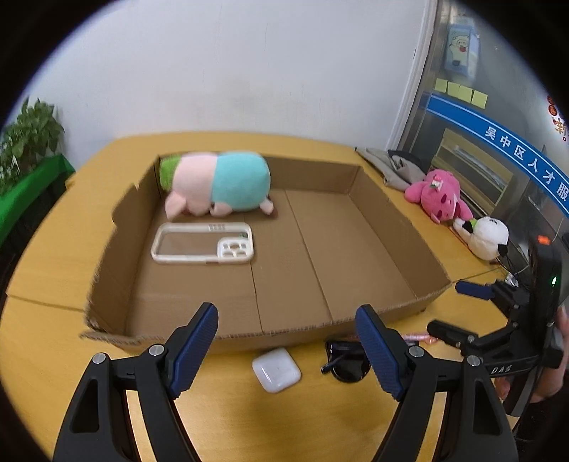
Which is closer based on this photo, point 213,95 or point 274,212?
point 274,212

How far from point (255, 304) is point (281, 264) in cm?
7.9

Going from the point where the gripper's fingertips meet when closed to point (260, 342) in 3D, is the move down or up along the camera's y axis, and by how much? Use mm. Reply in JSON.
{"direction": "down", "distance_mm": 50}

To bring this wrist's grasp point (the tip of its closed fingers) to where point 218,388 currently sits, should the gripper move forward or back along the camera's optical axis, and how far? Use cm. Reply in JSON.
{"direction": "forward", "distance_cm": 5.2}

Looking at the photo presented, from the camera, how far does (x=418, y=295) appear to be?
31.2 centimetres

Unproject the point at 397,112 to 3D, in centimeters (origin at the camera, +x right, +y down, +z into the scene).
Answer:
(55.7, -66.5, 82.9)

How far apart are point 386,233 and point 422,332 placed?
20.3 cm

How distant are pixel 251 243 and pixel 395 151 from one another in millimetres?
895

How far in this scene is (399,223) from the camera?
357 mm

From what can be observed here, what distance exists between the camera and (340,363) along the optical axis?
0.221 meters

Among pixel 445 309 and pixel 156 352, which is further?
pixel 445 309

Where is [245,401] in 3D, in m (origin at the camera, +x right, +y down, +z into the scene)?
(-0.041, 0.159, 0.179)

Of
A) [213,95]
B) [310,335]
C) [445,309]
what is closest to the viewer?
[310,335]

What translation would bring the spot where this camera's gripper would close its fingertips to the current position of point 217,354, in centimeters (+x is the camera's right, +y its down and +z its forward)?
(-7.5, 8.4, 7.9)

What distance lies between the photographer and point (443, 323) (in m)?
0.150

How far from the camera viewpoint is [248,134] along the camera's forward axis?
775mm

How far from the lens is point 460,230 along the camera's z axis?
50.4 centimetres

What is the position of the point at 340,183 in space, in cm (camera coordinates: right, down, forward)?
(13.0, -14.8, 49.3)

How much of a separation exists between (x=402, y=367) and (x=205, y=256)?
0.925 ft

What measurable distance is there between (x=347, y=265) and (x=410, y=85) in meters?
1.029

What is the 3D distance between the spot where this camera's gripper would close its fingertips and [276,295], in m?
0.152

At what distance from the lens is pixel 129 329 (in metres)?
0.194

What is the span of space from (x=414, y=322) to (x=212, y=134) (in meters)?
0.864

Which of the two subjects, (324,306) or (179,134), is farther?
(179,134)

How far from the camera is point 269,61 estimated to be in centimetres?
60.4

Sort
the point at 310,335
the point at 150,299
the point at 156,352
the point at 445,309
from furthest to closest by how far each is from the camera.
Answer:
1. the point at 445,309
2. the point at 150,299
3. the point at 310,335
4. the point at 156,352

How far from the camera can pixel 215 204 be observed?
33.1 cm
